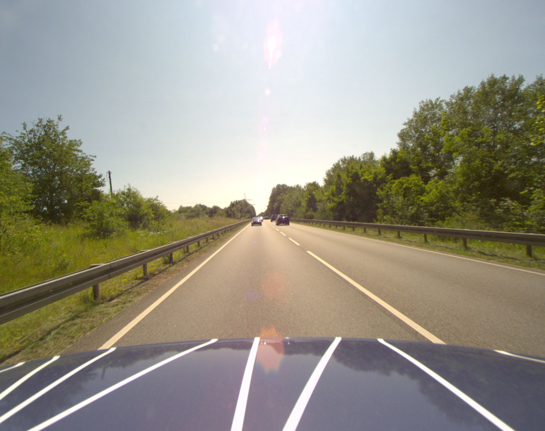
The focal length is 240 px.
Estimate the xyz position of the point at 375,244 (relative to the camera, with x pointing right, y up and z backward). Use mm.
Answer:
(4955, -1438, -12014)

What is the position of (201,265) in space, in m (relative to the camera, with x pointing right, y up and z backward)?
(-2.50, -1.76, -8.22)

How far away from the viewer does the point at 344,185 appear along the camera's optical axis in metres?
30.9

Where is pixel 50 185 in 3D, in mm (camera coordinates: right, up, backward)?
(-16240, 2187, -16454)

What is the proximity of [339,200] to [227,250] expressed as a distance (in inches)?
790

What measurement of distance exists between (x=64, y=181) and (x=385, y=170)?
28273 millimetres

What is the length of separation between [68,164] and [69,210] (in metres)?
3.32

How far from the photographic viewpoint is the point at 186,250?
10282mm

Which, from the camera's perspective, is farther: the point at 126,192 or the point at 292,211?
the point at 292,211

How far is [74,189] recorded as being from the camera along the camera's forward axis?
17.0m

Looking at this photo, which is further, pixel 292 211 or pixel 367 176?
pixel 292 211

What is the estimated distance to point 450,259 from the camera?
800cm

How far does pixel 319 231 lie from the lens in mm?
21397

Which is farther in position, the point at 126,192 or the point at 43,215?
the point at 43,215

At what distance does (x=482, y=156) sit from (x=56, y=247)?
2623 cm

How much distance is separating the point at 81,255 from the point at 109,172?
21083mm

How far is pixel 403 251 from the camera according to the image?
965 cm

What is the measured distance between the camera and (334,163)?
52361mm

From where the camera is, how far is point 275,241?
14853 millimetres

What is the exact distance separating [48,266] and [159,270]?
2.94m

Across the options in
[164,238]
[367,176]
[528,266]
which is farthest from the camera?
[367,176]

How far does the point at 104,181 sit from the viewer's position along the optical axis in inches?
794

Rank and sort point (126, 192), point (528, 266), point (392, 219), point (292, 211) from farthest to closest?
1. point (292, 211)
2. point (392, 219)
3. point (126, 192)
4. point (528, 266)
